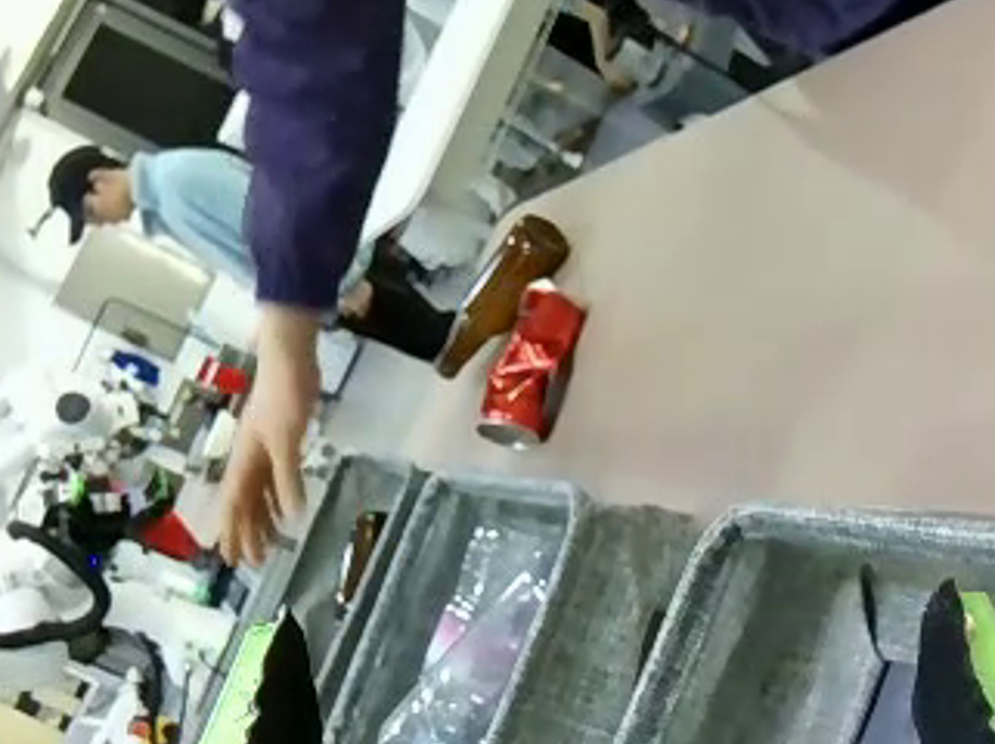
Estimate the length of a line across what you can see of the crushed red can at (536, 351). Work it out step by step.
True size ≈ 12.3 cm
Opposite edges: (506, 443), (557, 290)
Size in the image = sqrt((557 - 506)^2 + (443 - 290)^2) = 161 px
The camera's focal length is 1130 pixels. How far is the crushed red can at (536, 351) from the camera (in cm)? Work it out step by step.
Distance from the camera = focal length * true size / size in the image = 1130 * 12.3 / 161 = 86.3 cm
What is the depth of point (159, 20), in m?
6.070
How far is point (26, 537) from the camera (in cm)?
120.8
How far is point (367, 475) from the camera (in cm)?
103.8
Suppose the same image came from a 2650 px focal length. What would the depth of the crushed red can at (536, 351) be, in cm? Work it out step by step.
Distance from the camera = focal length * true size / size in the image = 2650 * 12.3 / 161 = 202.5 cm
